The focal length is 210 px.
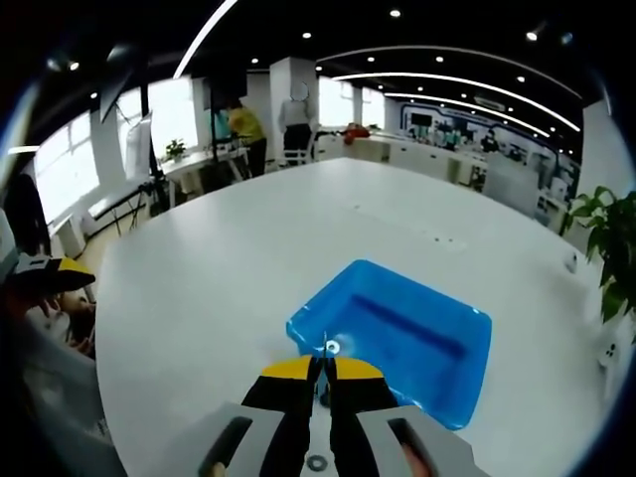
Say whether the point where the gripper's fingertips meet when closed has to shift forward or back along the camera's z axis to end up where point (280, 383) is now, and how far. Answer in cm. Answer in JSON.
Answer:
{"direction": "back", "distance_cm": 5.5}

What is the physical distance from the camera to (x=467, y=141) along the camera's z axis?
3.527 metres

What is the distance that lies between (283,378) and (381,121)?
6.690 metres

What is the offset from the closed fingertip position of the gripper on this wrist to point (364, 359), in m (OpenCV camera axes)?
(0.039, 0.043, 0.060)

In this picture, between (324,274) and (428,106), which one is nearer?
(324,274)

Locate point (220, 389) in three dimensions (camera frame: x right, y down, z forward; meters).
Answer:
(-0.097, 0.132, 0.155)

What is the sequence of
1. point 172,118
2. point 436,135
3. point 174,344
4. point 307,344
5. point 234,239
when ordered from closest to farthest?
point 307,344 → point 174,344 → point 234,239 → point 172,118 → point 436,135

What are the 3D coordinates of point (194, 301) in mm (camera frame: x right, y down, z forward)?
(-175, 68, 247)

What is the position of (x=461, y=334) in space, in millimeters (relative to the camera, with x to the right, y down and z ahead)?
(151, 88, 176)

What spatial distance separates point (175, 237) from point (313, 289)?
35.8 centimetres

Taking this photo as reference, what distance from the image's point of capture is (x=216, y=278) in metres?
0.287

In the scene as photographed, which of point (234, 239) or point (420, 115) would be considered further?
point (420, 115)

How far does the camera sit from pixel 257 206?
51.0cm

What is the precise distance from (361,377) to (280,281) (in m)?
0.220

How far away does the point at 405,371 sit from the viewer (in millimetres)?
170

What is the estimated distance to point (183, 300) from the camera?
247mm

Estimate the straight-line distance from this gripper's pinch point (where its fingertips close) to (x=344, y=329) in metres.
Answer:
0.096

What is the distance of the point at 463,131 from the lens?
345.0 cm

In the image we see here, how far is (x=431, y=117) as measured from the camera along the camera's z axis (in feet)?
11.491

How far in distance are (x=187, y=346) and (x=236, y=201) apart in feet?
1.485

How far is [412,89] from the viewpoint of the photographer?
4.059 metres

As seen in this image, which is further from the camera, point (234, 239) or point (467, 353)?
point (234, 239)

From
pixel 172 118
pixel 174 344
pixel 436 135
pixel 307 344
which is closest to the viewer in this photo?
pixel 307 344

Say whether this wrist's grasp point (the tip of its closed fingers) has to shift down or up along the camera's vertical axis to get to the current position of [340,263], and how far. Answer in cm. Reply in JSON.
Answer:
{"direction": "up", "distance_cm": 4.5}

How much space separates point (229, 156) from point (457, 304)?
6.966 ft

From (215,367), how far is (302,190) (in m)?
0.522

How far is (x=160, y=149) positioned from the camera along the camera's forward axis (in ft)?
9.097
